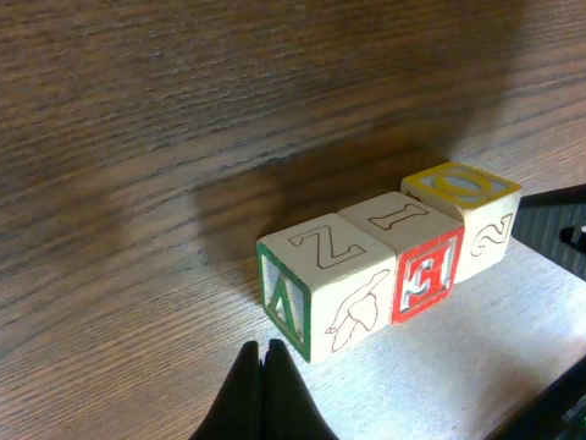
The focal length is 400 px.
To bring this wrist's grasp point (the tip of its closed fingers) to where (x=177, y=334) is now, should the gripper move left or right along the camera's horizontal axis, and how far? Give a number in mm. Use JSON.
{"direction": "left", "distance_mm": 29}

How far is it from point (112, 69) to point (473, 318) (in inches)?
9.26

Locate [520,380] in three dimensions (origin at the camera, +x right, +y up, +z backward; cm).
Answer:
(19.5, -13.8, -35.1)

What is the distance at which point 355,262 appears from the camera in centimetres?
11.4

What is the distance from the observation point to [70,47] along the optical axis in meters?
0.078

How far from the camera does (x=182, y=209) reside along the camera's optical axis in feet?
0.350

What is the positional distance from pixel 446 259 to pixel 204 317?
8.1 centimetres

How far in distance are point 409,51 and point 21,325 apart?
13.7cm

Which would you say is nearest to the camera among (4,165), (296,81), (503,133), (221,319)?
(4,165)

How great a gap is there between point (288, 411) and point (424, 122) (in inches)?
4.61

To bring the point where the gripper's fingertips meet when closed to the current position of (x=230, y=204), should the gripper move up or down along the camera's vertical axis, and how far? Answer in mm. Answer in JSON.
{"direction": "up", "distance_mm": 38}

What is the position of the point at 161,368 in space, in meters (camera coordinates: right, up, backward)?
(-0.043, -0.048, -0.126)

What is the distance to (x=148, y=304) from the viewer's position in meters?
0.113

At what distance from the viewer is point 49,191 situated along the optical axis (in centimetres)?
8.6

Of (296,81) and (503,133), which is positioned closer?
(296,81)

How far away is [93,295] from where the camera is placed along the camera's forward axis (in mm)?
102

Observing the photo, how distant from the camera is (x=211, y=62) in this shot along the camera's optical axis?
9.5cm

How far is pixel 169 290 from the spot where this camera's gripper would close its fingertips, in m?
0.038

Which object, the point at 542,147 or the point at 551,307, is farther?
the point at 551,307

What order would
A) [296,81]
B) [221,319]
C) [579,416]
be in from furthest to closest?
[579,416], [221,319], [296,81]

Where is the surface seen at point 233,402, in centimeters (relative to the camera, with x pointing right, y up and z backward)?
(-1.0, -3.0, -6.4)

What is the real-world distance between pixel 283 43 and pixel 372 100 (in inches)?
1.50

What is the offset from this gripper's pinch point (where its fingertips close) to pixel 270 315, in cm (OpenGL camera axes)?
(-0.1, 0.2, -3.8)

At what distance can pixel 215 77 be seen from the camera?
0.097 m

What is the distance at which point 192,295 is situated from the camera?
0.121m

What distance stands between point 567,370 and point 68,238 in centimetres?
50.7

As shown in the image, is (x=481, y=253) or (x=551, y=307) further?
(x=551, y=307)
